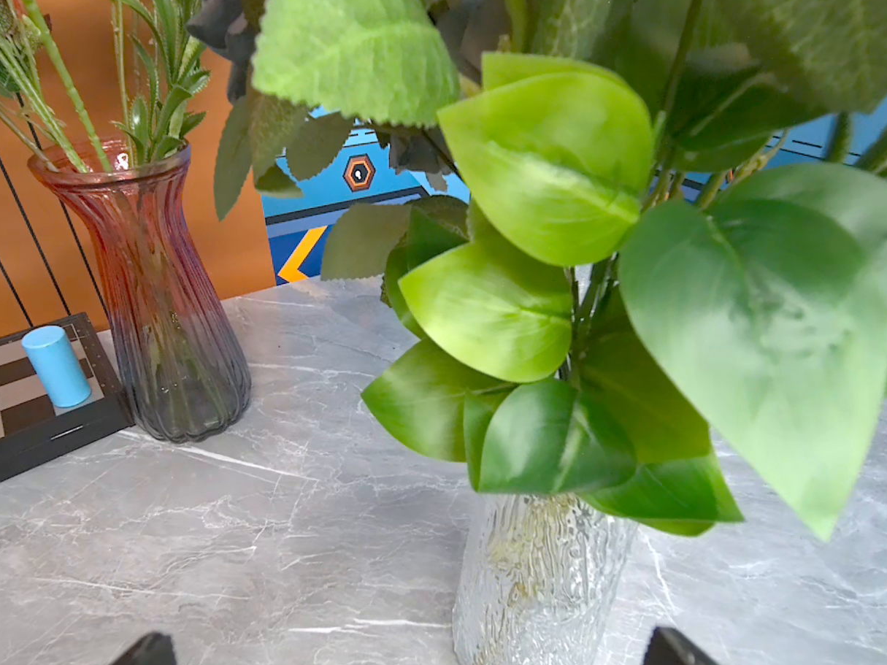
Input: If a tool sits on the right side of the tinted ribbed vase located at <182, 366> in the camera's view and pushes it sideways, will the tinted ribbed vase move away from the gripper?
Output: Yes
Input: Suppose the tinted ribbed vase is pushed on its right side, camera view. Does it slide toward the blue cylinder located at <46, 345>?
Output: Yes
